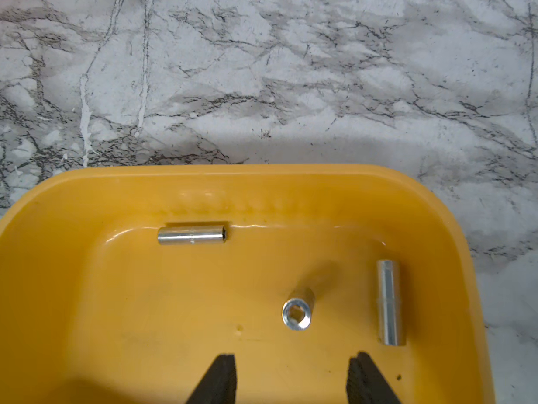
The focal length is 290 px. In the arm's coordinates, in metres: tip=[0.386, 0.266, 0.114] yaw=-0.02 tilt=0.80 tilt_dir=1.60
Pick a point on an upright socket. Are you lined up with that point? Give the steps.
Upright socket: pixel (300, 309)
Going straight down, the gripper lands at: (301, 347)
Error right in the picture: about 0.000 m
Error up in the picture: about 0.022 m
Picture right, in the arm's axes = (cos(yaw), sin(yaw)) = (cos(-0.02), sin(-0.02)) = (1.000, -0.020)
Picture up, in the arm's axes = (-sin(yaw), cos(yaw)) = (0.020, 1.000)
Move = error right * picture right + error up * picture up = 0.000 * (1.000, -0.020) + 0.022 * (0.020, 1.000) = (0.000, 0.022) m
Target = tip + move = (0.386, 0.266) + (0.000, 0.022) = (0.386, 0.288) m
Distance to move = sqrt(0.000^2 + 0.022^2) = 0.022 m
Lined up (within 0.02 m)? 0.022 >= 0.02, so no
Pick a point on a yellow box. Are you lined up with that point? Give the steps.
Yellow box: pixel (19, 243)
Going straight down, the gripper lands at: (301, 347)
Error right in the picture: about -0.152 m
Error up in the picture: about 0.051 m
Picture right, in the arm's axes = (cos(yaw), sin(yaw)) = (cos(-0.02), sin(-0.02)) = (1.000, -0.020)
Picture up, in the arm's axes = (-sin(yaw), cos(yaw)) = (0.020, 1.000)
Move = error right * picture right + error up * picture up = -0.152 * (1.000, -0.020) + 0.051 * (0.020, 1.000) = (-0.151, 0.054) m
Target = tip + move = (0.386, 0.266) + (-0.151, 0.054) = (0.235, 0.320) m
Distance to move = sqrt((-0.151)^2 + 0.054^2) = 0.160 m
Lined up (within 0.02 m)? 0.160 >= 0.02, so no
